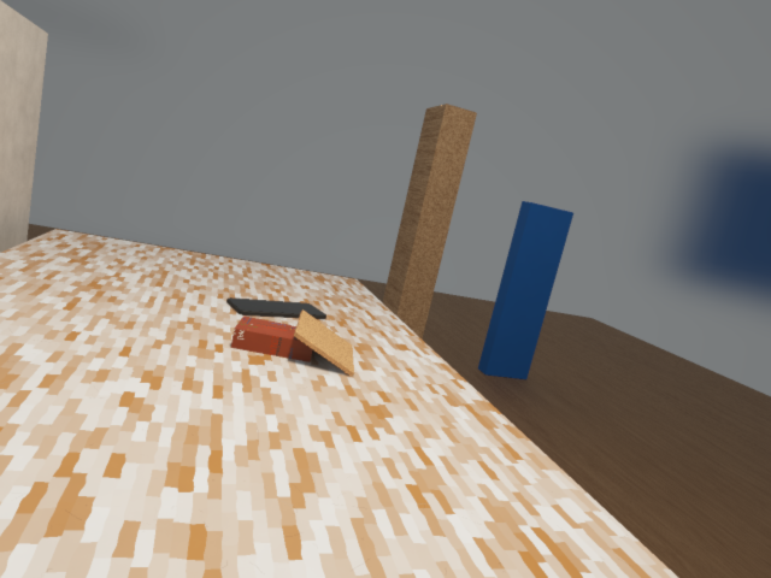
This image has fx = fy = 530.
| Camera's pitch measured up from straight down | 80 degrees |
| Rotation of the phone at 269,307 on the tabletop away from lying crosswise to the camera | 34 degrees |
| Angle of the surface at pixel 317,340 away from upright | 65 degrees |
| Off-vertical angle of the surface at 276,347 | 0 degrees |
